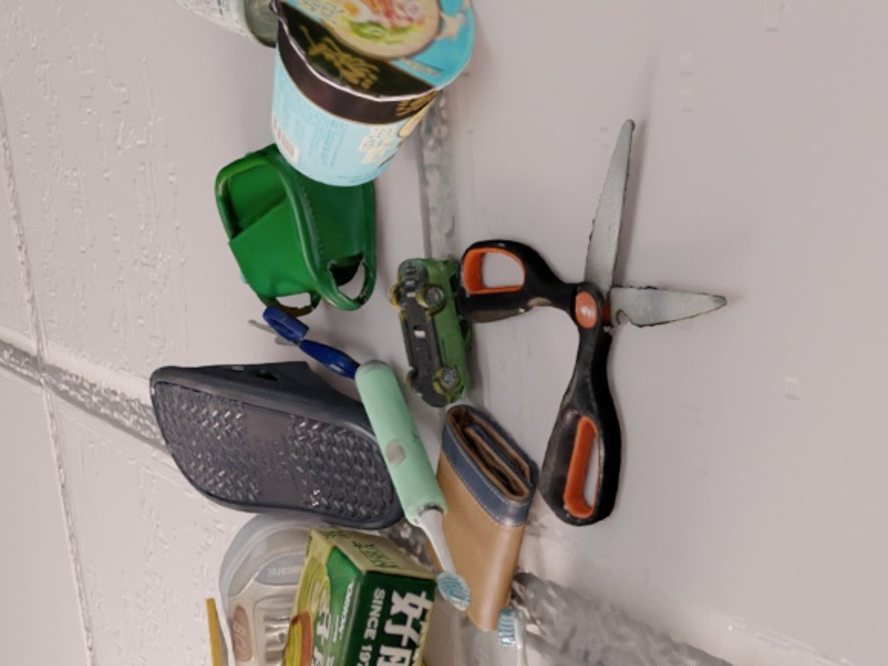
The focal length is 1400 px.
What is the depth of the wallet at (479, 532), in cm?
85.6
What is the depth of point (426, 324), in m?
0.83
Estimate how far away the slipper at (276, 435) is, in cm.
102.9
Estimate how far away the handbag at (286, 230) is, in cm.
94.8
